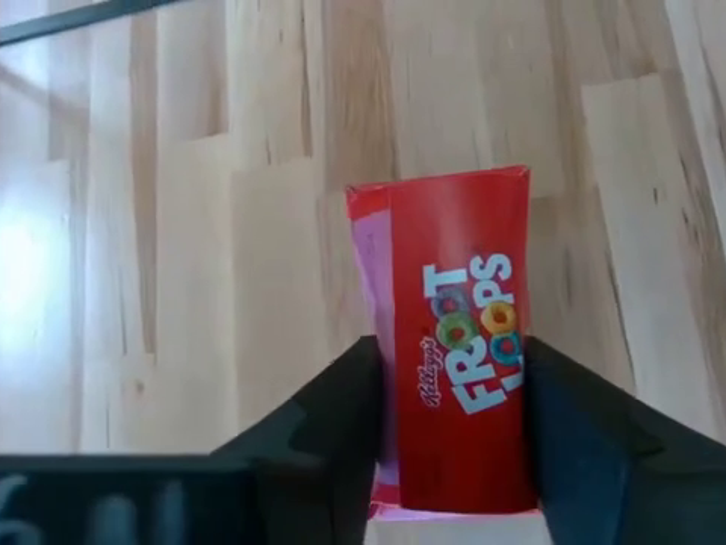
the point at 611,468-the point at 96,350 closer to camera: the point at 611,468
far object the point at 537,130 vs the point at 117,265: the point at 117,265
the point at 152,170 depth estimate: 27.9 centimetres
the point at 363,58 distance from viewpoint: 25.4 centimetres
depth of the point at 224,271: 25.5 centimetres
